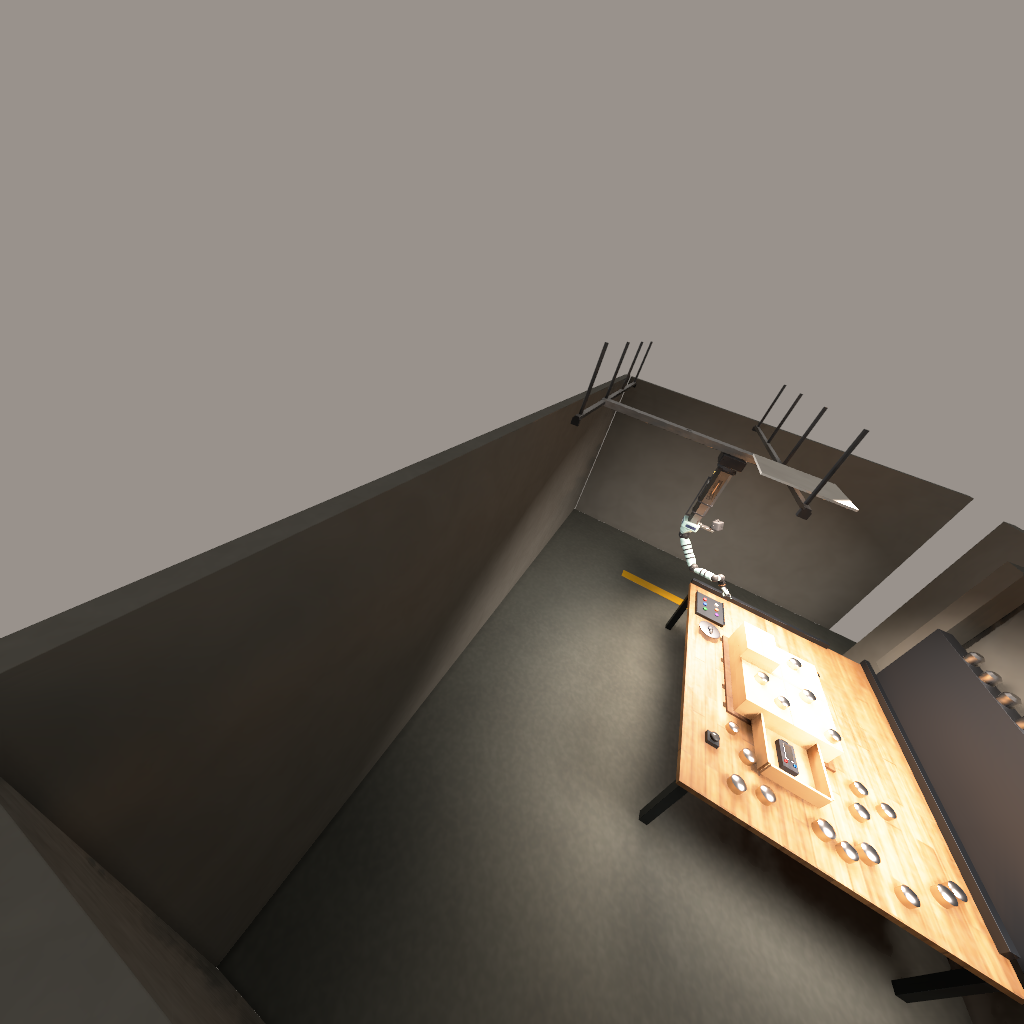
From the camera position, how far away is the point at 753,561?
5843mm

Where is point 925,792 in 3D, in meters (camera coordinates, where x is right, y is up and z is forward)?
(3.266, -2.215, 2.850)

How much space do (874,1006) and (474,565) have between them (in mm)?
3873

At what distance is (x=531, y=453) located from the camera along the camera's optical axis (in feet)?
9.01

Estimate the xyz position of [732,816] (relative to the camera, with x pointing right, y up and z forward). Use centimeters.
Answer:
(145.6, -201.0, 238.2)

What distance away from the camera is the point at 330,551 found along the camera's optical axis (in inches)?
47.04

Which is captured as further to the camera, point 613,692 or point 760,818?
point 613,692

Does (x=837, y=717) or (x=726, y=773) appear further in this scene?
(x=837, y=717)

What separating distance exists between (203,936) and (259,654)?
1.61m

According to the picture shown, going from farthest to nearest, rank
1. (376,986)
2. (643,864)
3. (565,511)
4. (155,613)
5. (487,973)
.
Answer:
(565,511), (643,864), (487,973), (376,986), (155,613)

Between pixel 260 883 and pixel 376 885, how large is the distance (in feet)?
2.29

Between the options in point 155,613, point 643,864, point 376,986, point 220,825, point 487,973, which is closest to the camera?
point 155,613

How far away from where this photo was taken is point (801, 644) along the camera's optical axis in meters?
4.04

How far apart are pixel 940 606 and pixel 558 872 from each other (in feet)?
15.91

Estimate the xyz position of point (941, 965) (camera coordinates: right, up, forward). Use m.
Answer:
(3.104, -3.277, 2.607)

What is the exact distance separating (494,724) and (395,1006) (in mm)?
1556

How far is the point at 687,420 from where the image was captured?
215.42 inches

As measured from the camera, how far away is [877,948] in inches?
102.12

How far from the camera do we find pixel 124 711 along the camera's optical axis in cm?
81.4

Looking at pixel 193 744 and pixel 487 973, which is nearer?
pixel 193 744

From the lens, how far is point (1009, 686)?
3059 mm

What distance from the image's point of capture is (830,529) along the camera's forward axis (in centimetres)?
521.3

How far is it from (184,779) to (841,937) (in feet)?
14.15
